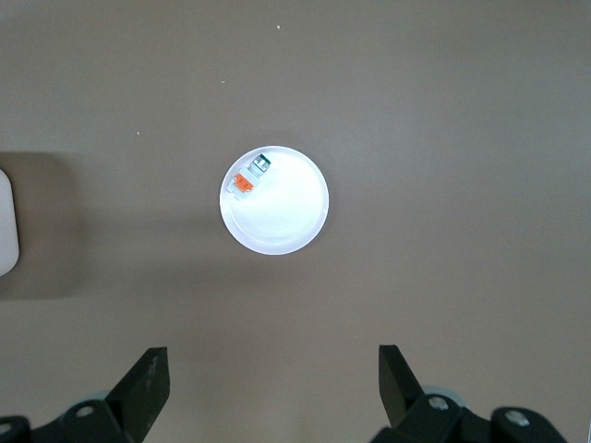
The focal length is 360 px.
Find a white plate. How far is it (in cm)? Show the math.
Pixel: (287, 226)
Opposite edges: (219, 200), (329, 200)
Apparent size = 329 − 219 = 110 px
True size ≈ 18.6 cm
Distance from the camera = focal length × true size ÷ apparent size = 360 × 18.6 ÷ 110 = 60.9 cm
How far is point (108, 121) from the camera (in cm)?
59.5
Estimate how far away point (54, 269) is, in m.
0.625
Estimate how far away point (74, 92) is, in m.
0.588
